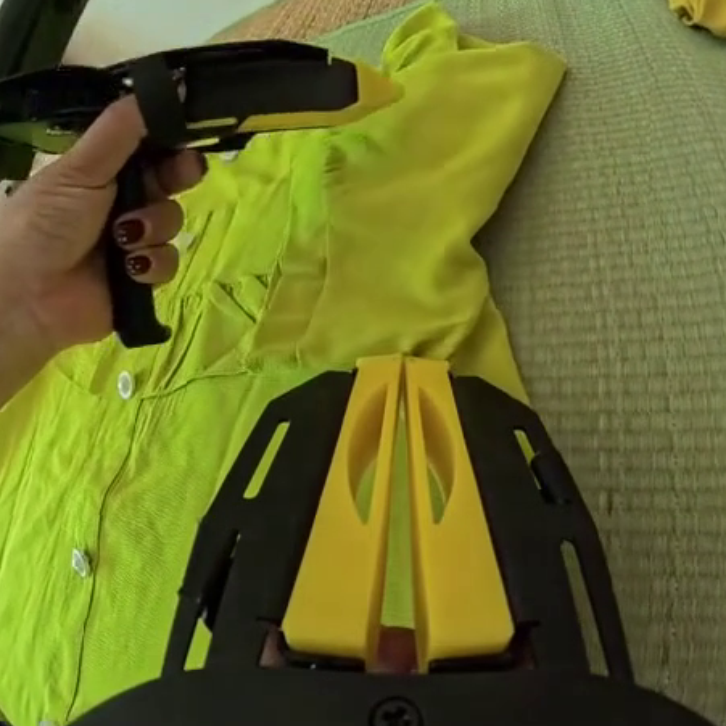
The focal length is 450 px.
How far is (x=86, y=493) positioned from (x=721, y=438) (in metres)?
0.335

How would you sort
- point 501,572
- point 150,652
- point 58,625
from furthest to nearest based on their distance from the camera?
1. point 58,625
2. point 150,652
3. point 501,572

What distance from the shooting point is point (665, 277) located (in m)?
0.143

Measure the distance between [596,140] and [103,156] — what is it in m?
0.209

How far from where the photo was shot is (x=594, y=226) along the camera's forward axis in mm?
167

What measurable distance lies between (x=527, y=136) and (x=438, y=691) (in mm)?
219

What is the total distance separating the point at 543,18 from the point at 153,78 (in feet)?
0.887

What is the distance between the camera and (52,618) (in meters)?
0.232

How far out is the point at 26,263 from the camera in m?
0.130

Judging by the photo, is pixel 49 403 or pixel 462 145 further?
pixel 49 403

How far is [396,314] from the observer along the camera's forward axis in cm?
17.5

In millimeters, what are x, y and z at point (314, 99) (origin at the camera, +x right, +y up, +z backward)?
(-18, 94, -145)

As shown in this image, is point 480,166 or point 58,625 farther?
point 58,625

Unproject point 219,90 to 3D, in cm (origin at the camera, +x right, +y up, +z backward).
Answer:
(-5.0, 9.2, -13.4)

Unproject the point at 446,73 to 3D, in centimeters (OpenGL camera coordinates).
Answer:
(4.1, 15.1, -20.4)

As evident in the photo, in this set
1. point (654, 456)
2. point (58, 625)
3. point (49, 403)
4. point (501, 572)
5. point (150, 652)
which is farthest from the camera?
point (49, 403)

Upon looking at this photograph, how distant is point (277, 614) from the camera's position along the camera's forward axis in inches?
2.41

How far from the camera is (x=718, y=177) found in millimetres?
145

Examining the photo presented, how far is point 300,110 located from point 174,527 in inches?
7.77

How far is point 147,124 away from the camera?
132mm

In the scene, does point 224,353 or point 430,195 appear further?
point 224,353

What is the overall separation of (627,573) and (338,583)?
0.100m

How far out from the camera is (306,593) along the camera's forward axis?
6.4 centimetres
